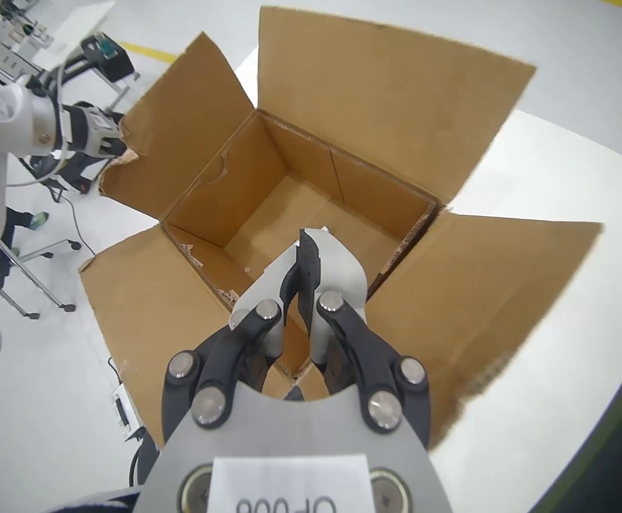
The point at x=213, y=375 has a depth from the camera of 6.2 centimetres.
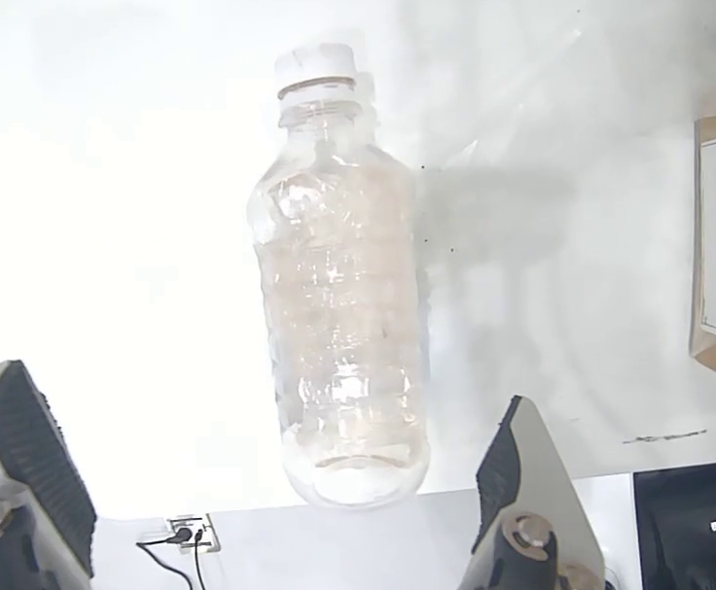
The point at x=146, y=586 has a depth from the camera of 98.8 centimetres.
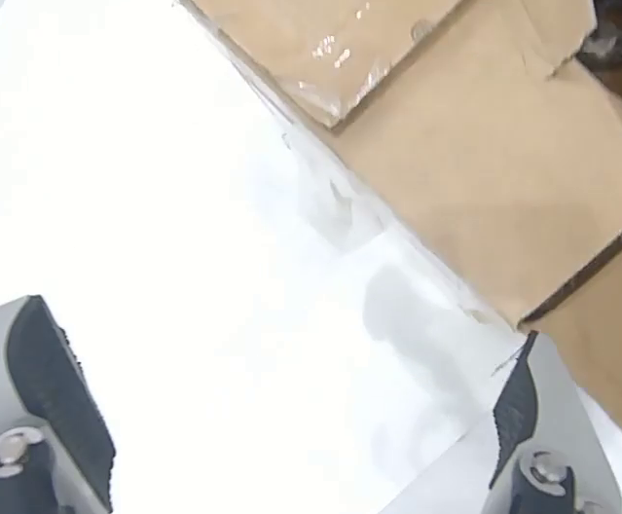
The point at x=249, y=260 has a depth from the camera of 39.8 centimetres.
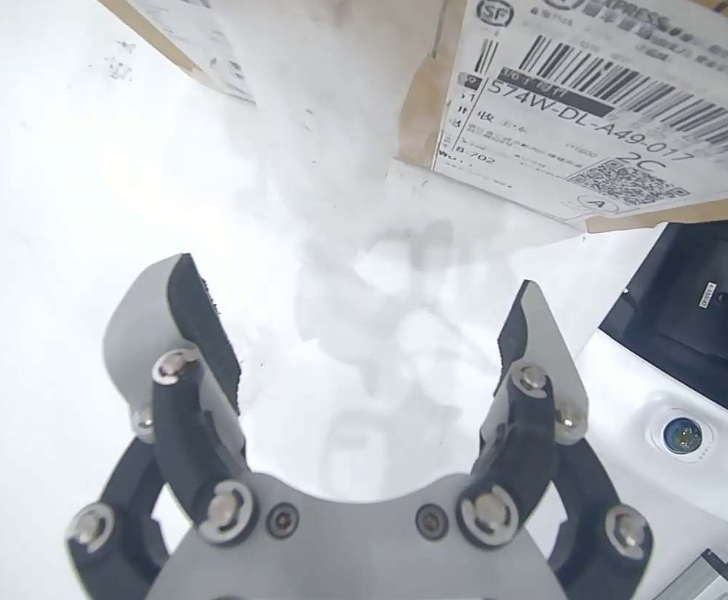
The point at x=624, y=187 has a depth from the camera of 11.0 centimetres.
